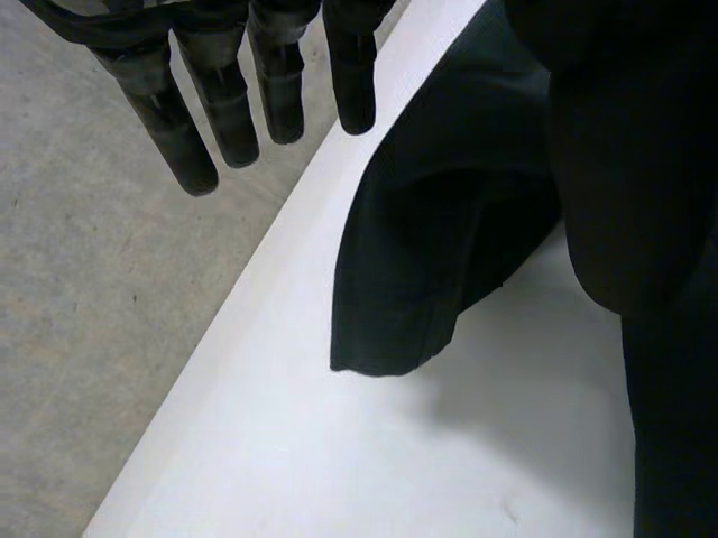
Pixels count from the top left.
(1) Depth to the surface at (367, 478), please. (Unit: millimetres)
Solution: 208 millimetres
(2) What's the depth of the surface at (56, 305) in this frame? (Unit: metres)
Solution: 0.520 metres
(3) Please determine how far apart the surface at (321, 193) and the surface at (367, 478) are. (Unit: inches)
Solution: 13.8 inches
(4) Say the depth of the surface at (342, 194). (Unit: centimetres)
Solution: 44.0 centimetres
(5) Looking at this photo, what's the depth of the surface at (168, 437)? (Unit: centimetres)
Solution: 48.0 centimetres
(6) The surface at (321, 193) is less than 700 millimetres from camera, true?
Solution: Yes
